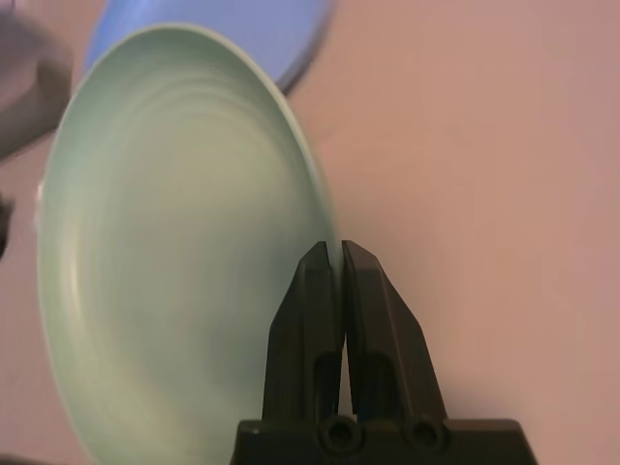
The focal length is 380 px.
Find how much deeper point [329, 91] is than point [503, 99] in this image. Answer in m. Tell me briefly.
Looks like 0.041 metres.

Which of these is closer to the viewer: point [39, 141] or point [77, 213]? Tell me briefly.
Going with point [77, 213].

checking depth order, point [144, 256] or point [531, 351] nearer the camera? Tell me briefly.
Point [531, 351] is in front.

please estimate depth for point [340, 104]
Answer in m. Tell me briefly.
Its depth is about 0.209 metres.

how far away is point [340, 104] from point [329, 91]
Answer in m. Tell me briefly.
They're about 0.012 metres apart.

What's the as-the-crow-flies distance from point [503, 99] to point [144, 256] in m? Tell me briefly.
0.186 metres

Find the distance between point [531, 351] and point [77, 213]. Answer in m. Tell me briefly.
The distance is about 0.220 metres.

